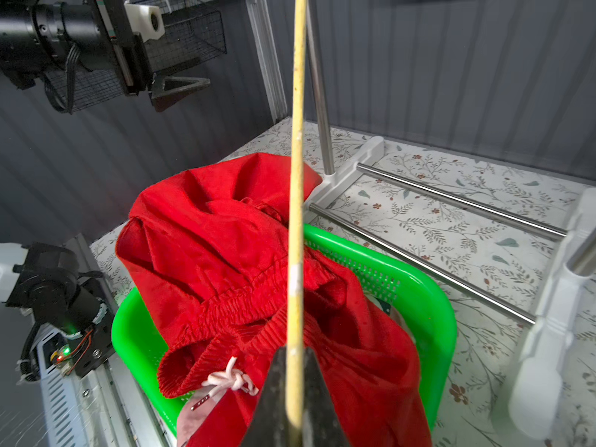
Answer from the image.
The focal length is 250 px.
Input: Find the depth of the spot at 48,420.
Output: 0.350 metres
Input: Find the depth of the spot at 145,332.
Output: 0.340 metres
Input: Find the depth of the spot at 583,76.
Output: 0.411 metres
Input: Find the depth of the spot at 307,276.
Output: 0.254 metres
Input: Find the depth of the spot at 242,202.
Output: 0.308 metres
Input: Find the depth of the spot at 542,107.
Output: 0.467 metres
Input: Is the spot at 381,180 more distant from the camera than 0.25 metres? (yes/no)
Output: yes
